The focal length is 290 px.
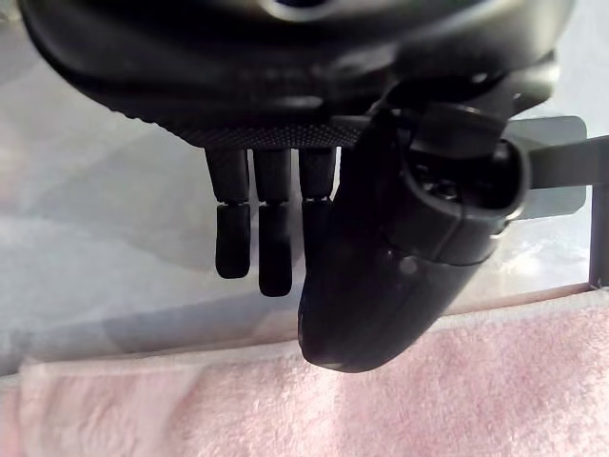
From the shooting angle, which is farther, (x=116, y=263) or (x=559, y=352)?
(x=116, y=263)

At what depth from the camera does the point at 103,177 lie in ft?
0.572

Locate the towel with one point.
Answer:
(284, 400)

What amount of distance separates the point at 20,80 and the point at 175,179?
10.2 centimetres

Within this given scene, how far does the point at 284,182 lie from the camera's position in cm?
14.1

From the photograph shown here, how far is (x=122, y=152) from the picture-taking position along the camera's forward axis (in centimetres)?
17.3

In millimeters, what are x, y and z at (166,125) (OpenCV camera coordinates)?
(-32, -24, 61)

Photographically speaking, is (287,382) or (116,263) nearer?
(287,382)

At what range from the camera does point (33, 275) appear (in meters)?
0.179

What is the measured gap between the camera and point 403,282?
5.3 centimetres

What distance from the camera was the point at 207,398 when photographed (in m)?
0.134

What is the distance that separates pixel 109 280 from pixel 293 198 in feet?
0.429

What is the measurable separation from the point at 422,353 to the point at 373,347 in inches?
3.52

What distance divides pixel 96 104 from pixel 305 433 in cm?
21.1

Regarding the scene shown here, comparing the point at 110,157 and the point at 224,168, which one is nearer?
the point at 224,168

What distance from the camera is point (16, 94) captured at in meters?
0.164

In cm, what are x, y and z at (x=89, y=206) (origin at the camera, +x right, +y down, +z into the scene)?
(-13.8, -2.0, 17.6)

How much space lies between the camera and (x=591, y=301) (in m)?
0.135
